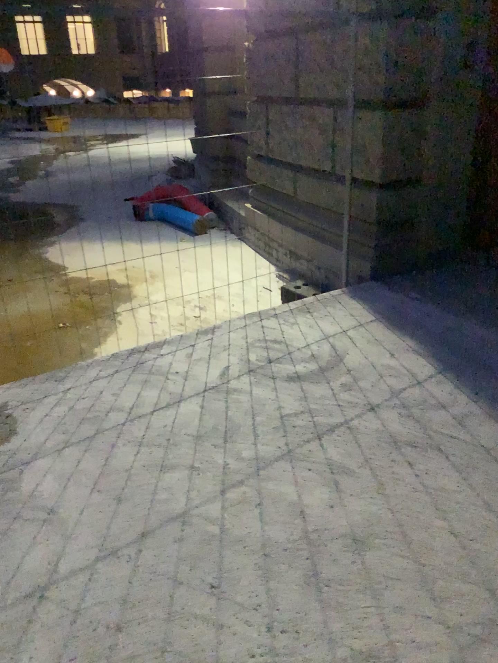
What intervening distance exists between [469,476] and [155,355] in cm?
173

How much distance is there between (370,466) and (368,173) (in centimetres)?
226

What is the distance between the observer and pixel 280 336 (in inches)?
126

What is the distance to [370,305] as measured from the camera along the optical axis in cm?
351

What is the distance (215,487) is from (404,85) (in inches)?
111

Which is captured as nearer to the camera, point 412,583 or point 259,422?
point 412,583

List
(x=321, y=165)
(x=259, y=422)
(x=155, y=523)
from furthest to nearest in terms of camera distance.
(x=321, y=165)
(x=259, y=422)
(x=155, y=523)

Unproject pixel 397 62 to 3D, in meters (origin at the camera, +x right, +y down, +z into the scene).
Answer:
(0.93, -1.65, 3.46)

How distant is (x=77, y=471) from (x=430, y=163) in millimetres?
3005

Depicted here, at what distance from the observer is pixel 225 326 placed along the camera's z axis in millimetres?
3361

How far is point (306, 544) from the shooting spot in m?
1.82

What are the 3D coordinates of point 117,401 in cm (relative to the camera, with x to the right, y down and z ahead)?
(-64, 38, 267)

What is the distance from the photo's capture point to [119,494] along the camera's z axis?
2.08 metres

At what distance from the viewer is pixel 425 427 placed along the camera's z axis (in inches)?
92.0

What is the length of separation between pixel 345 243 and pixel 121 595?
111 inches

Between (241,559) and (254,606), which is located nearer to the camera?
(254,606)

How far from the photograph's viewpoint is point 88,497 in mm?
2072

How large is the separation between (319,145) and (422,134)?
2.34 ft

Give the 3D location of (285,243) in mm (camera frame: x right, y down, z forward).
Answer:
(246, -531, 3617)

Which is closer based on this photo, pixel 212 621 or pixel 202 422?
pixel 212 621

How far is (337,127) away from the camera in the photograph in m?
3.62

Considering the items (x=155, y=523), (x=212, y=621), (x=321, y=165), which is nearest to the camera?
(x=212, y=621)

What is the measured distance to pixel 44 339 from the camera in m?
3.82
